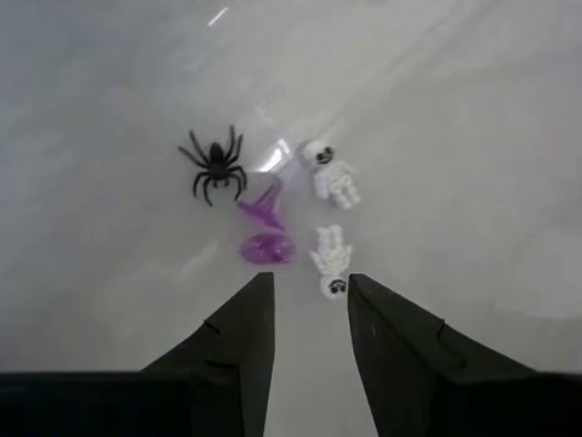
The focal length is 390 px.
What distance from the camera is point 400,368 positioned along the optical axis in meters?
0.07

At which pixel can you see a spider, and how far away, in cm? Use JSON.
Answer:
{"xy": [214, 164], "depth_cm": 16.8}

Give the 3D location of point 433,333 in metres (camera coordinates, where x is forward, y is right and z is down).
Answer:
(0.072, 0.026, 0.021)

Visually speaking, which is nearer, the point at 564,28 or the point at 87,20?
the point at 87,20

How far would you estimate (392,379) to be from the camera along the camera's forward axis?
0.08m

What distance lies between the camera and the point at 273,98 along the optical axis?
172mm

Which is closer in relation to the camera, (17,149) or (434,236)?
(17,149)

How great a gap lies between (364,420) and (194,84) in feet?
0.64

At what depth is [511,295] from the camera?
0.23 m

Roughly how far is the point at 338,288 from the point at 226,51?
11.8 centimetres

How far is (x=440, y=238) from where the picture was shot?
21.2 centimetres

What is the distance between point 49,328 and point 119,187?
67 millimetres

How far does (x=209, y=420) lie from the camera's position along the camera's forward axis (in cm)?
4.1

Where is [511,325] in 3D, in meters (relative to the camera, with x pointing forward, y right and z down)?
(0.238, 0.132, 0.064)

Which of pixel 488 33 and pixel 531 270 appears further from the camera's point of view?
pixel 531 270

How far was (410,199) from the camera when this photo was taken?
202 millimetres

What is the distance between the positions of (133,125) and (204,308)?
0.280 ft

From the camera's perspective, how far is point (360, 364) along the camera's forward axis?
94 millimetres
